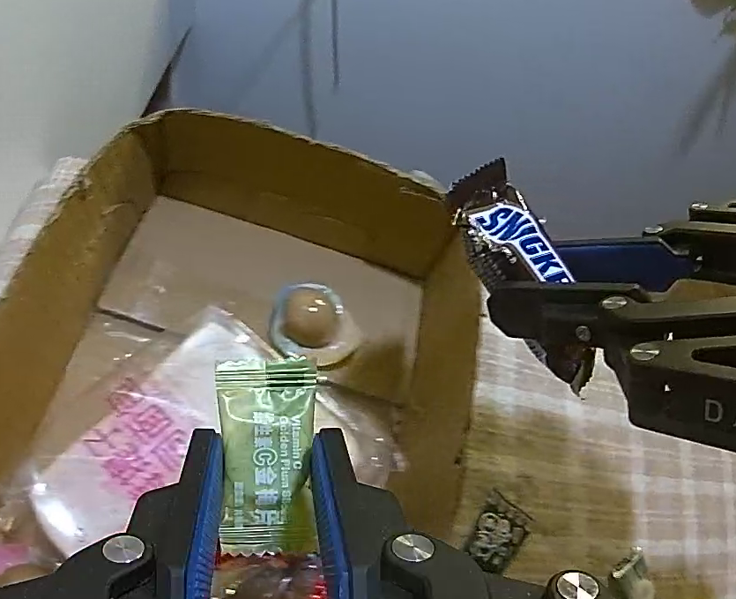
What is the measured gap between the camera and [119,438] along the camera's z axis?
15.9cm

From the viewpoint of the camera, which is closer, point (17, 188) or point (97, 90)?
point (17, 188)

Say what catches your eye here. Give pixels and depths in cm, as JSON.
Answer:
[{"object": "small green candy packet", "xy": [263, 444], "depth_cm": 12.1}, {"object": "open cardboard box", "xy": [442, 258], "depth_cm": 27.4}, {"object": "round wrapped sweet", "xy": [309, 316], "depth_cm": 24.4}, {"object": "dark wrapped candy", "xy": [499, 525], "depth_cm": 23.3}, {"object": "pink-printed bag", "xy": [136, 435], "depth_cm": 16.1}, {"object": "checked tablecloth", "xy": [710, 514], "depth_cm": 28.2}]

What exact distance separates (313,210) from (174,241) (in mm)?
73

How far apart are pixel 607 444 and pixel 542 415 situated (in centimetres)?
4.9

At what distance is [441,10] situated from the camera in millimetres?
571

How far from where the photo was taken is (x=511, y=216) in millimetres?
180

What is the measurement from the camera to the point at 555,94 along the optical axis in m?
0.65

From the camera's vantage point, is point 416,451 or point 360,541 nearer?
point 360,541

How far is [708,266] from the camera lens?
6.23 inches

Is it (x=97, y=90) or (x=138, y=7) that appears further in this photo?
(x=138, y=7)

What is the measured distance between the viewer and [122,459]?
6.12 inches

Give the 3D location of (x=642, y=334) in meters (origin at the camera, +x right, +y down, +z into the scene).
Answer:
(0.070, 0.008, 0.125)

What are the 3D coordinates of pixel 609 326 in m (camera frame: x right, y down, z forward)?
(0.064, 0.007, 0.134)

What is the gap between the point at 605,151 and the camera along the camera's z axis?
0.72 metres

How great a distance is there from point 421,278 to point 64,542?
0.22 meters

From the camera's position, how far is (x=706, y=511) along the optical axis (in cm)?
28.2

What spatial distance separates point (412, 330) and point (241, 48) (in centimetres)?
50.9
